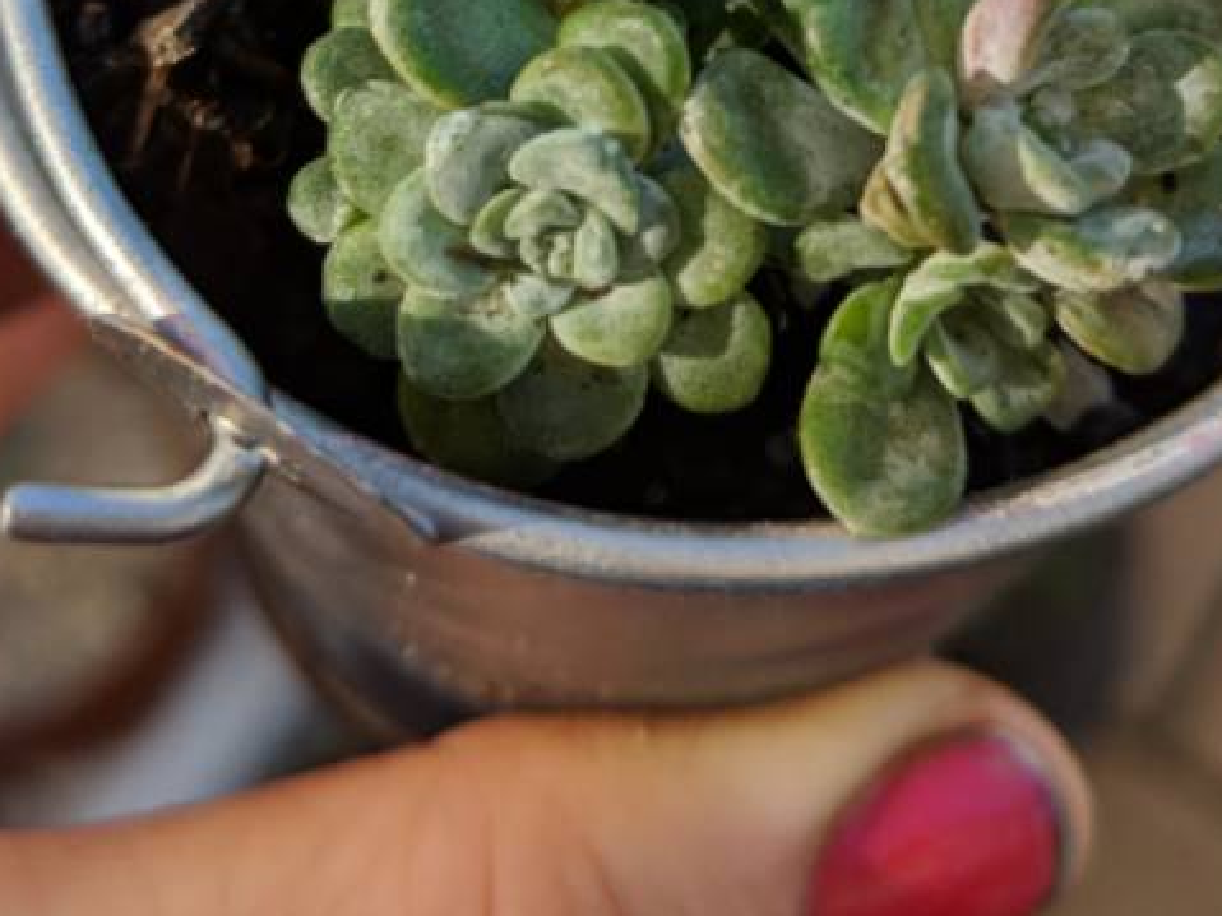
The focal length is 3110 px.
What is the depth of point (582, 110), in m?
0.140
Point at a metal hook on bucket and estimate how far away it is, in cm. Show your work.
Position in the image: (215, 473)
Edges: (6, 493), (429, 524)
Size in pixels = √((429 − 6)² + (524 − 493)²) = 424 px
Physical size ≈ 1.9 cm
Depth = focal length × physical size / size in pixels = 3110 × 1.9 / 424 = 13.9 cm
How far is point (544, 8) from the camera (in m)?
0.147
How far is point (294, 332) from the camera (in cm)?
15.8
